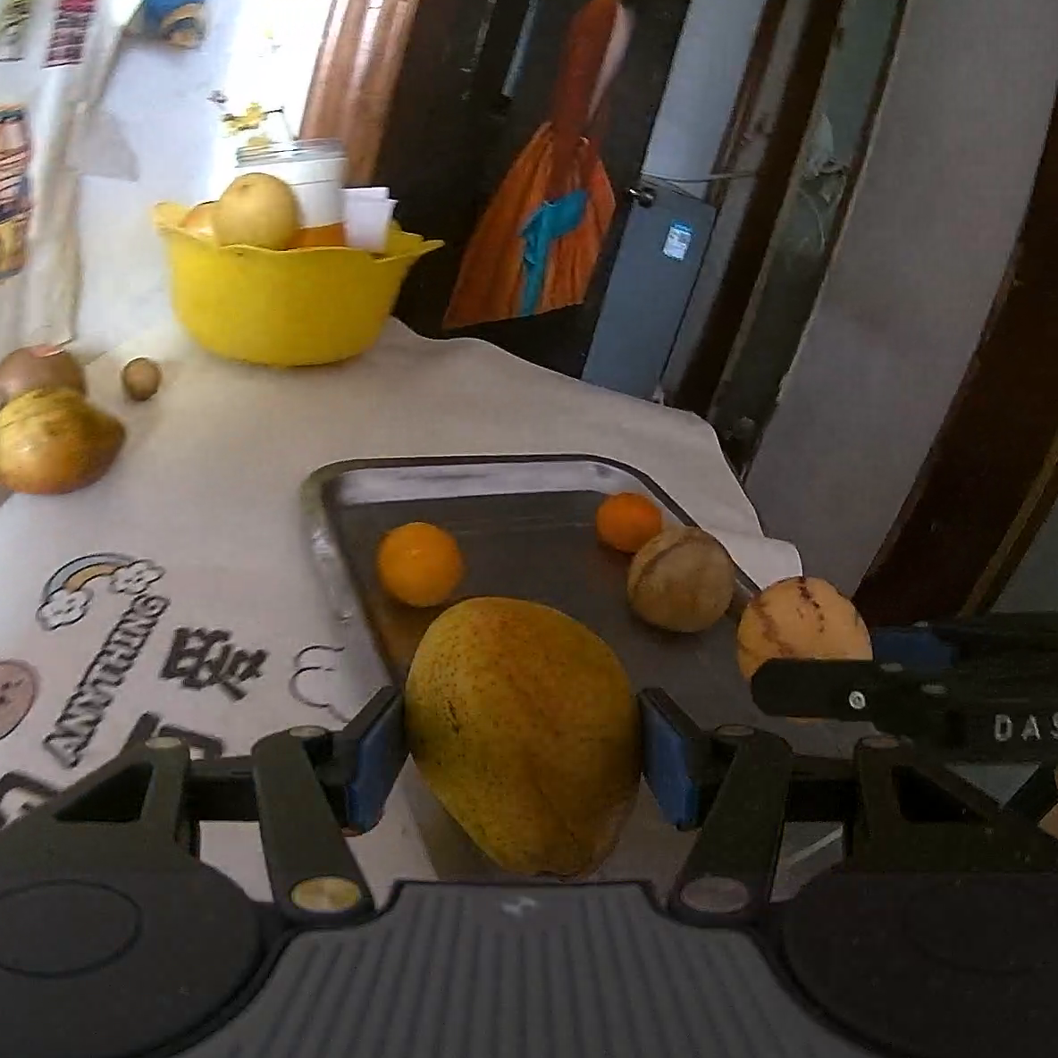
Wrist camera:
Question: What is the position of the large yellow pear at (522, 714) expressed in the camera frame? Axes: x right, y down, z forward. Answer in centimeters.
Answer: [0.0, 3.3, 12.6]

